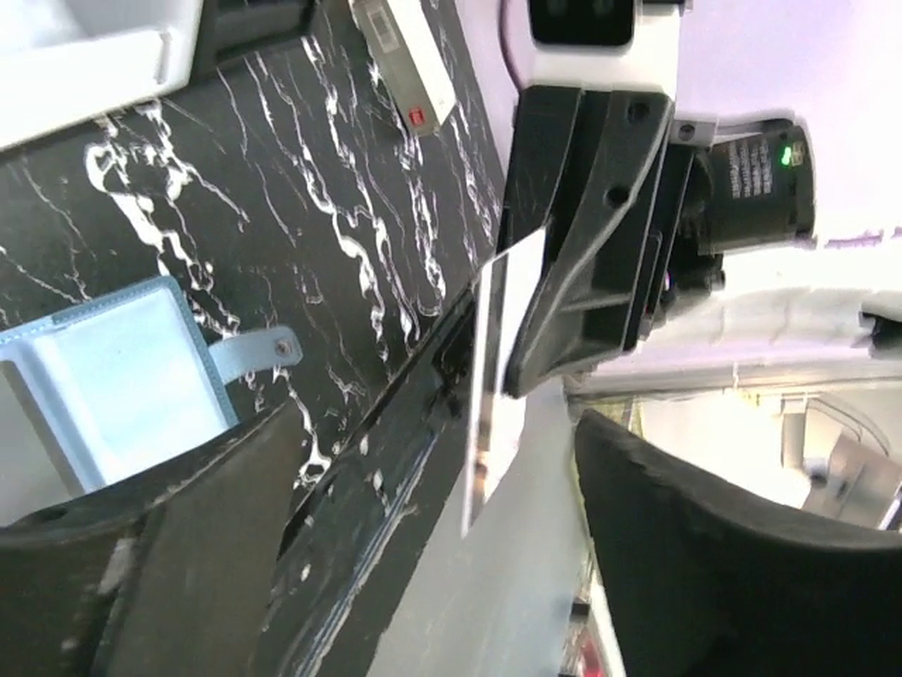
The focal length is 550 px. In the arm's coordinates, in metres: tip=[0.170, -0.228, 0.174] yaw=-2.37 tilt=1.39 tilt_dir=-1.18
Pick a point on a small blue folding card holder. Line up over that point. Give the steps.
Small blue folding card holder: at (107, 389)
Where the gripper would land: (88, 438)
Error right in the image ≈ 0.005 m
Error up in the image ≈ 0.021 m
Image right, in the arm's axes = (cos(yaw), sin(yaw)) = (cos(-2.37), sin(-2.37)) = (-0.717, -0.697)
Image up, in the arm's axes = (-sin(yaw), cos(yaw)) = (0.697, -0.717)
Move = error right · image right + error up · image up = 0.005 · (-0.717, -0.697) + 0.021 · (0.697, -0.717) = (0.011, -0.019) m
Goal = tip + move = (0.170, -0.228) + (0.011, -0.019) = (0.181, -0.247) m
Length of the move = √(0.011² + (-0.019)²) = 0.022 m
Lined up to begin with (within 0.02 m)? 0.022 ≥ 0.02, so no
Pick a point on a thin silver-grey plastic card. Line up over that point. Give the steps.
Thin silver-grey plastic card: at (486, 408)
Where the gripper would land: (88, 438)
Error right in the image ≈ 0.016 m
Error up in the image ≈ 0.003 m
Image right, in the arm's axes = (cos(yaw), sin(yaw)) = (cos(-2.37), sin(-2.37)) = (-0.717, -0.697)
Image up, in the arm's axes = (-sin(yaw), cos(yaw)) = (0.697, -0.717)
Move = error right · image right + error up · image up = 0.016 · (-0.717, -0.697) + 0.003 · (0.697, -0.717) = (-0.009, -0.013) m
Goal = tip + move = (0.170, -0.228) + (-0.009, -0.013) = (0.161, -0.241) m
Length of the move = √((-0.009)² + (-0.013)²) = 0.016 m
Lined up to begin with (within 0.02 m)? 0.016 < 0.02, so yes
